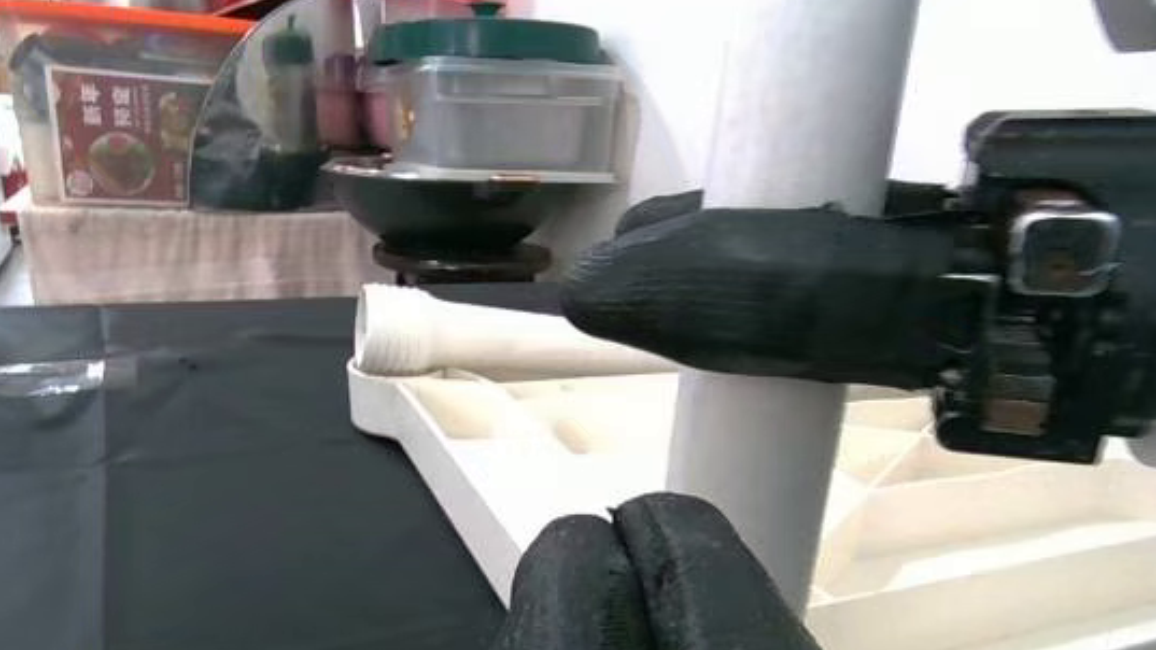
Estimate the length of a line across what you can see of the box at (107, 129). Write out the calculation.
Physical size ≈ 24.3 cm
Edges: (102, 204), (118, 6)
Size in pixels = √((118 − 102)² + (204 − 6)²) = 199 px
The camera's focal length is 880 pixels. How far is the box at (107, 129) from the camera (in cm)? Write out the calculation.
Distance from the camera = focal length × physical size / size in pixels = 880 × 24.3 / 199 = 107.5 cm
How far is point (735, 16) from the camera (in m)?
0.148
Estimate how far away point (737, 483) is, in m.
0.165
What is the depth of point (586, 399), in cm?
44.3
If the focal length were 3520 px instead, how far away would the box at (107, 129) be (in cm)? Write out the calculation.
Distance from the camera = focal length × physical size / size in pixels = 3520 × 24.3 / 199 = 429.8 cm
